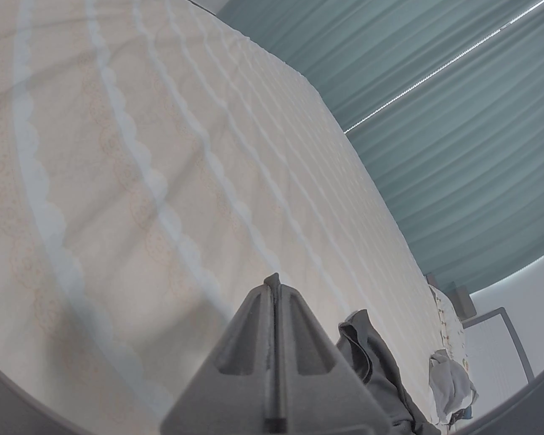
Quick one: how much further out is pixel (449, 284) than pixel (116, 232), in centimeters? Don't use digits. One hundred thirty-nine centimetres
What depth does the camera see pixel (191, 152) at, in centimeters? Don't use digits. Nineteen centimetres
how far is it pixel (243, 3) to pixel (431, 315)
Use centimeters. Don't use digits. Two hundred sixty-five centimetres
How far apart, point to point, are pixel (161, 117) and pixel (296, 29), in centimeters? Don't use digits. One hundred seventy-nine centimetres
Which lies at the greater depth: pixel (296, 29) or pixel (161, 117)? Pixel (296, 29)
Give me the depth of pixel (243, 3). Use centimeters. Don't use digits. One hundred thirty-six centimetres
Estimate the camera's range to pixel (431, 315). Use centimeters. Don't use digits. Ninety centimetres
